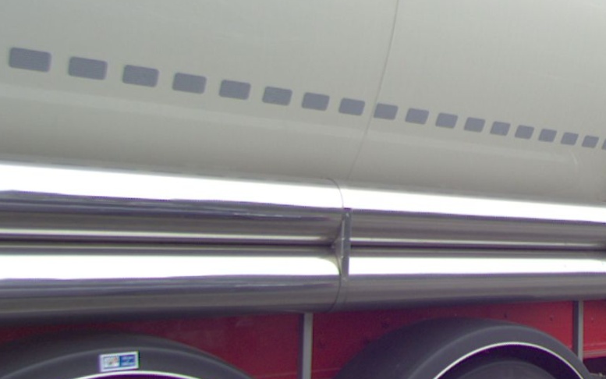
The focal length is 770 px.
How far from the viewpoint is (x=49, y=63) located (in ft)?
6.85

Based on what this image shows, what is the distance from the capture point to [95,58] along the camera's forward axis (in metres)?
2.10

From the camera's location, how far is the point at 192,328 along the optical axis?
4.01m

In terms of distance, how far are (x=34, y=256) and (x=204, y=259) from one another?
2.57ft

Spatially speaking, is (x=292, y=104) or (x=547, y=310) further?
(x=547, y=310)

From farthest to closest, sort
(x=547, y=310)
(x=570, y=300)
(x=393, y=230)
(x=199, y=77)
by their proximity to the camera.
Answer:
1. (x=547, y=310)
2. (x=570, y=300)
3. (x=393, y=230)
4. (x=199, y=77)

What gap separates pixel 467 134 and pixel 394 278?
27.7 inches

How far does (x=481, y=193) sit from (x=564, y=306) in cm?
92

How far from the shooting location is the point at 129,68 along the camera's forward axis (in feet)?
6.89

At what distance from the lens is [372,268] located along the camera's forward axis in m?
2.37

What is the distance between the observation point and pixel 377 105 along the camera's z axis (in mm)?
2457

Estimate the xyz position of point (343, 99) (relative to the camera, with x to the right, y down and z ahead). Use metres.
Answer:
(0.13, -0.27, 2.42)

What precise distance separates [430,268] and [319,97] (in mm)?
645

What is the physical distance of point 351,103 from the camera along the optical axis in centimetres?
250

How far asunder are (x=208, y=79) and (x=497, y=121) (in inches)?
41.1

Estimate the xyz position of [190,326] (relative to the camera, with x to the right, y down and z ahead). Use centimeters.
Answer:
(-54, 66, 403)

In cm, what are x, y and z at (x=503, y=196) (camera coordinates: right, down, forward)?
(79, 2, 297)

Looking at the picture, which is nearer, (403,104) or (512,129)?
(403,104)

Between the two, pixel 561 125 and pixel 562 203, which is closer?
pixel 561 125

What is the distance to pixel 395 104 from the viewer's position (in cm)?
251

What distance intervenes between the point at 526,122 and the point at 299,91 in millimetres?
945

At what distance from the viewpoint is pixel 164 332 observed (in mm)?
4079

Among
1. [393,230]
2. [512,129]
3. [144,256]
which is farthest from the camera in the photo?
[144,256]
